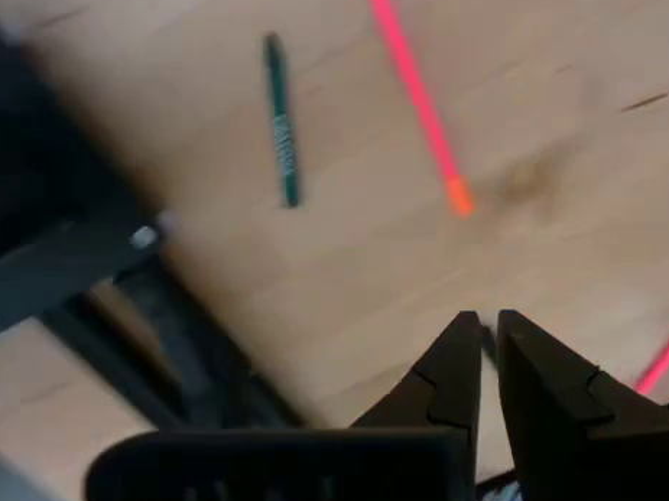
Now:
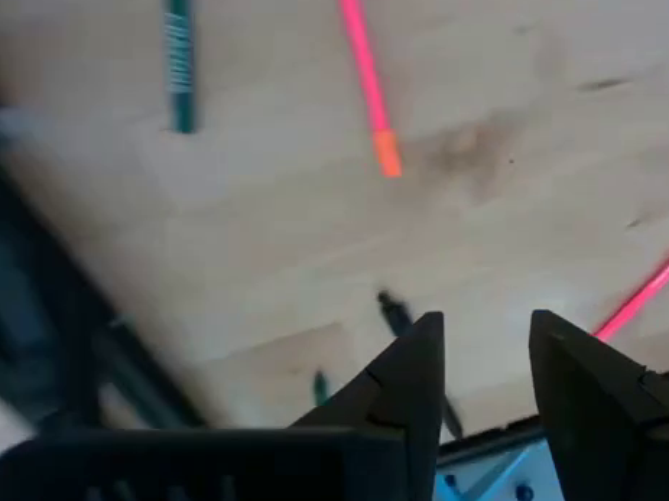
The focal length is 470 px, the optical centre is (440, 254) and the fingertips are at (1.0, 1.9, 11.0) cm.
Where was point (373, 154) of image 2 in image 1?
[447, 198]
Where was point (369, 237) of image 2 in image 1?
[451, 270]
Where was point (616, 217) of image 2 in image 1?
out of view
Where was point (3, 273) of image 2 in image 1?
[175, 340]
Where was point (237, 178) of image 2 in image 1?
[337, 237]
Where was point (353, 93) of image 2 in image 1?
[424, 150]
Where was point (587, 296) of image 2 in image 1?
[660, 299]
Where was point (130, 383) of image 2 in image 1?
[269, 422]
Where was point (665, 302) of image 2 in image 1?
out of view
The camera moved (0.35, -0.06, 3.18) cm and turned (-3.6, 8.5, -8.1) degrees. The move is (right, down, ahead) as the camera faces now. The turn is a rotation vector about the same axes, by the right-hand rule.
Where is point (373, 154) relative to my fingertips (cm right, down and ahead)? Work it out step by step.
Same point in image 1: (447, 198)
Lens distortion: small
Corrected for the turn = (447, 198) rotated by (3.6, -8.5, 8.1) degrees = (387, 164)
Shift in x = 387 - 373 = 14 px
Pixels from centre = 387 - 440 = -53 px
Depth = (focal length * move right - pixels from centre * move ahead) / shift = (470 * 0.35 - (-53) * 3.18) / 14 = (164.5 - (-168.54)) / 14 = 333.04 / 14 = 23.8 cm
Right of the camera = (x - centre x) * depth / focal length = (373 - 440) * 23.8 / 470 = -3.4 cm
Down from the camera = (y - centre y) * depth / focal length = (154 - 254) * 23.8 / 470 = -5.1 cm
From the fingertips = (right, down, depth) - fingertips = (-3.4, -5.1, 23.8) - (1.0, 1.9, 11.0) = (-4.4, -7.0, 12.8) cm
Between the fingers? no
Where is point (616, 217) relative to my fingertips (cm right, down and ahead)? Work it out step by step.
Same point in image 1: out of view, so can't triangulate
Estimated depth ~ 28.2 cm
Right of the camera = (x - centre x) * depth / focal length = (616 - 440) * 28.2 / 470 = 10.6 cm
Down from the camera = (y - centre y) * depth / focal length = (217 - 254) * 28.2 / 470 = -2.2 cm
From the fingertips = (right, down, depth) - fingertips = (10.6, -2.2, 28.2) - (1.0, 1.9, 11.0) = (9.6, -4.1, 17.2) cm
Between the fingers? no
